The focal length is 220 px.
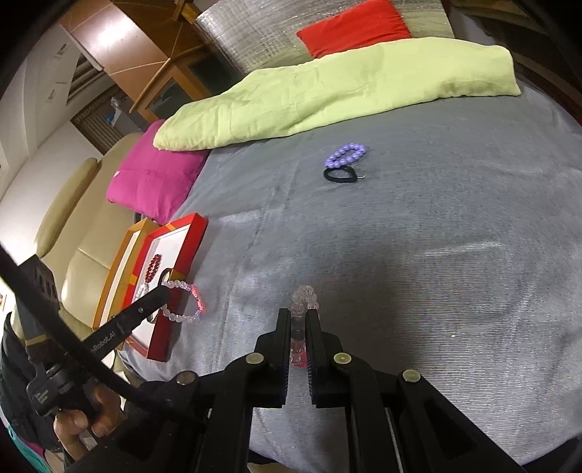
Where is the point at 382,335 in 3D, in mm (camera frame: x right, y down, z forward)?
(68, 61, 157)

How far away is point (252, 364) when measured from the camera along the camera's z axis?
0.071 metres

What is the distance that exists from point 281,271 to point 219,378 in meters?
0.178

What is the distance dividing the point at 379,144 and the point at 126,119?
176.00 inches

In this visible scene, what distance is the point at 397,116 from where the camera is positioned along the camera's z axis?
28.7cm

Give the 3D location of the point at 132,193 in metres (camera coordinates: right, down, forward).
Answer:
(-0.491, -0.192, 0.525)

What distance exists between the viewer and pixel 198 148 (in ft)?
1.601

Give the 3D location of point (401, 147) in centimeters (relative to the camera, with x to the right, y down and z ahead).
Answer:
(14.2, -14.6, 24.7)

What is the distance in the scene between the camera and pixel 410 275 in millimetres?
168

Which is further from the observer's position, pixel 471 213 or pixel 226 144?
pixel 226 144

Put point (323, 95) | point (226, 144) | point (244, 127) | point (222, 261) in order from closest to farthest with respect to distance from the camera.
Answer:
point (222, 261), point (323, 95), point (244, 127), point (226, 144)

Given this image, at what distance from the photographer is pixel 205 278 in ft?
1.015

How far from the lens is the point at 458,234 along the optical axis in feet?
0.521

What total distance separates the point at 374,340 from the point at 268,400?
12.0 centimetres

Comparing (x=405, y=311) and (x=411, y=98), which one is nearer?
(x=405, y=311)

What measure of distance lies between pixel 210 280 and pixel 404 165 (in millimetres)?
298

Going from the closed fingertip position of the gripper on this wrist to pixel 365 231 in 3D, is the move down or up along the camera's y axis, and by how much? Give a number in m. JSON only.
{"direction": "up", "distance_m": 0.061}

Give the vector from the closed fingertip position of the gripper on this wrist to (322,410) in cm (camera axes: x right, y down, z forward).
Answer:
(2.2, 9.1, 2.3)

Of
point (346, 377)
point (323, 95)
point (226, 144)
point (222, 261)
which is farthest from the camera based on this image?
point (226, 144)

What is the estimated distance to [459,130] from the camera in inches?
8.27

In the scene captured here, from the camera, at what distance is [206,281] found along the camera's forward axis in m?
0.304

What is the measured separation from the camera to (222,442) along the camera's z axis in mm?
38

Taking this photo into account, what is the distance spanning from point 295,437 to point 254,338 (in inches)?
4.35

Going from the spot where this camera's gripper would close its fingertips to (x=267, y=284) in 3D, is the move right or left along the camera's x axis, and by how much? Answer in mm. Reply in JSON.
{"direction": "left", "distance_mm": 30}

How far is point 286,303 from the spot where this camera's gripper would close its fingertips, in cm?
9.1

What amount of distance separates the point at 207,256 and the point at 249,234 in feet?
0.282
